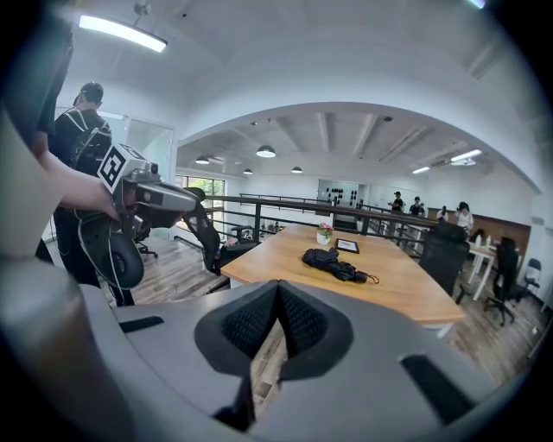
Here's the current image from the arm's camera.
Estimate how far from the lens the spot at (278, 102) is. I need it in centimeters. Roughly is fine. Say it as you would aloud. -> one hundred thirty centimetres
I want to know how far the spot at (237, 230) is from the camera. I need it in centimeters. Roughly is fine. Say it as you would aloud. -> one hundred fifty-three centimetres
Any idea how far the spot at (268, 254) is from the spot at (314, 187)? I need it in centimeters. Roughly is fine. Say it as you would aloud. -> six hundred thirty-one centimetres
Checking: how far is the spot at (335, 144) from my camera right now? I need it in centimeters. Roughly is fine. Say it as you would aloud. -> four hundred eighty-two centimetres
